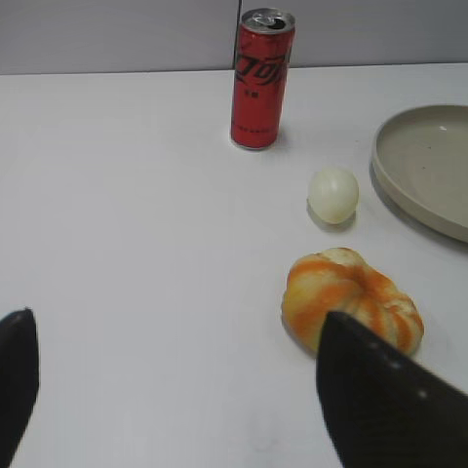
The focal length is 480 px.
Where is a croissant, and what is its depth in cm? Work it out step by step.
Position in the image: (351, 299)
Edges: (282, 302), (413, 302)
Apparent size = 413 - 282 = 131 px
Real size ~ 10.4 cm
Depth = focal length * real size / apparent size = 480 * 10.4 / 131 = 38.1 cm
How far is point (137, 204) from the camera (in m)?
0.508
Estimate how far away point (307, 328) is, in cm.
36.6
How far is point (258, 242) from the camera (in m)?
0.466
